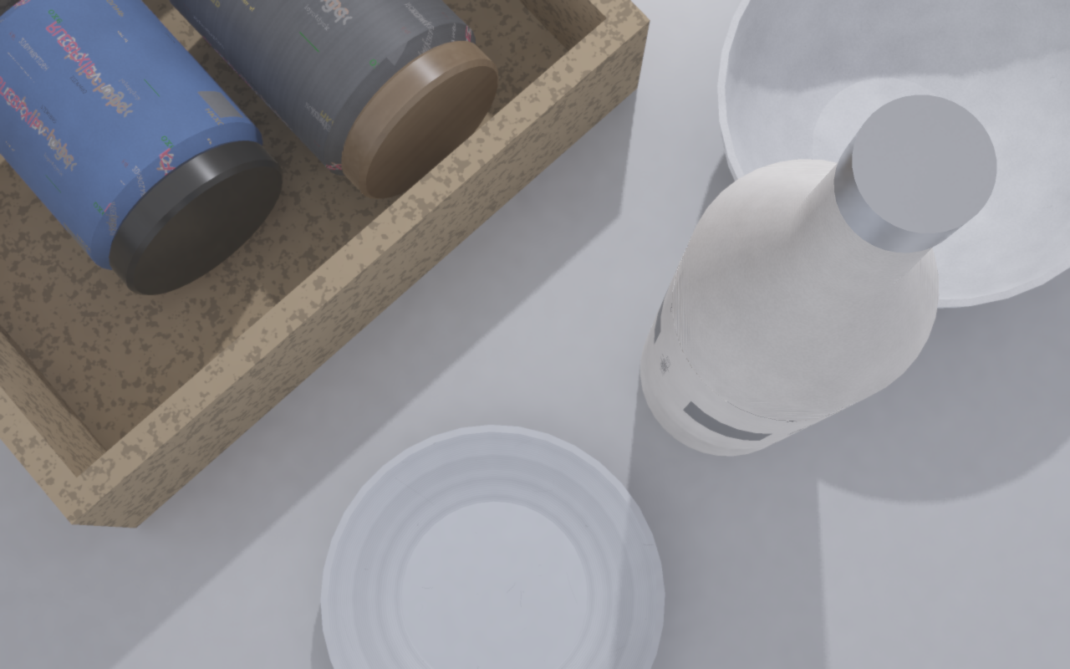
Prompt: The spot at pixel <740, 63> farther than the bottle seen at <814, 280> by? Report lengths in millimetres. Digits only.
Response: 216

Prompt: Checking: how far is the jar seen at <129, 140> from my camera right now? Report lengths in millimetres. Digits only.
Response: 484

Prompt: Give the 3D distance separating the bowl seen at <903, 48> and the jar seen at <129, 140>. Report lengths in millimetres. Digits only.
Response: 342

